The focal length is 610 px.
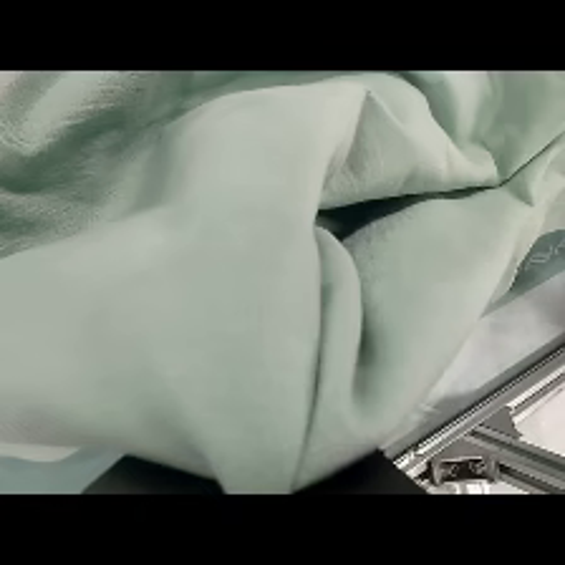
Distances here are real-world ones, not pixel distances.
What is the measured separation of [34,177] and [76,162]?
1.9 centimetres

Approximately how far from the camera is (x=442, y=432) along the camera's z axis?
1.296 ft

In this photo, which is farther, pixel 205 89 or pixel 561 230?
pixel 561 230

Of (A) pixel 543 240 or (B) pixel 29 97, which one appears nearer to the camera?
(B) pixel 29 97

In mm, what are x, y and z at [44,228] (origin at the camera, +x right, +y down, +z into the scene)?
(-91, -27, 251)

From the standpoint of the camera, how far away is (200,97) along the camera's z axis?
0.278m

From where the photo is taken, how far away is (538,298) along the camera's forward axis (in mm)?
437

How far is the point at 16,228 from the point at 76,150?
0.135 ft

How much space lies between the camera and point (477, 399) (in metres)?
0.418

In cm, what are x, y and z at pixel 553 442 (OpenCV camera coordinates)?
(22.3, 11.6, 46.6)

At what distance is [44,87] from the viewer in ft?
0.796

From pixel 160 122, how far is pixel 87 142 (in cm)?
3.4

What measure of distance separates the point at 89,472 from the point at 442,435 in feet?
0.751

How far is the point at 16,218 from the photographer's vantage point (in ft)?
0.803

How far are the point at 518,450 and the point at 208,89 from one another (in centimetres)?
27.7

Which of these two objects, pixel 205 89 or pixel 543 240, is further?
pixel 543 240

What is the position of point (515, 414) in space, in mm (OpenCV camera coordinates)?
(179, 87, 429)

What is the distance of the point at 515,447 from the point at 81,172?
0.973ft

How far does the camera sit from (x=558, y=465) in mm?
350

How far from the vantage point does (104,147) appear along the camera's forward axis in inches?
10.21

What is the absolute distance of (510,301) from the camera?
421mm
